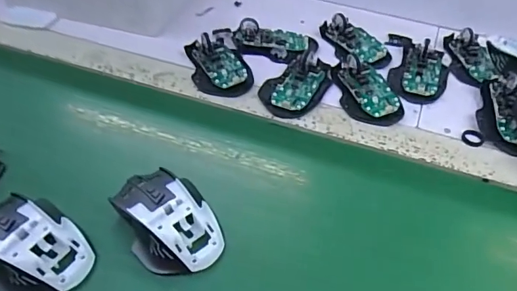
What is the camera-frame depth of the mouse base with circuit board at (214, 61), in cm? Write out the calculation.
Edge pixels: (202, 33), (244, 94)
Real size across the line of sight ≈ 9.3 cm
Size in the image = √((244 − 202)² + (94 − 33)²) = 74 px
Focal length ≈ 430 px
Distance from the camera = focal length × real size / size in the image = 430 × 9.3 / 74 = 54.0 cm
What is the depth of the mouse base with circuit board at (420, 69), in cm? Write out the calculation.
Edge pixels: (426, 38), (426, 104)
Real size across the line of sight ≈ 8.8 cm
Size in the image = 104 − 38 = 66 px
Distance from the camera = focal length × real size / size in the image = 430 × 8.8 / 66 = 57.3 cm
